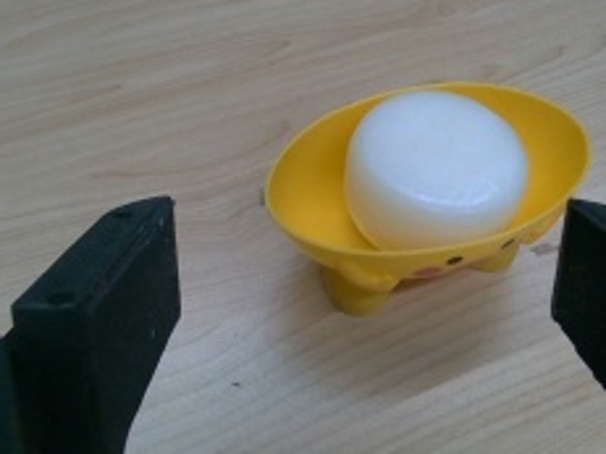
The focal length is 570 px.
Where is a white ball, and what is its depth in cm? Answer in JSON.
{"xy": [436, 161], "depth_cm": 19.8}
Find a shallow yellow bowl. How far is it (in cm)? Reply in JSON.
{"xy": [305, 200], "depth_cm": 21.8}
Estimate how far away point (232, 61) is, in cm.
32.2
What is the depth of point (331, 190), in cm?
22.6
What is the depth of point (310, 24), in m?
0.345
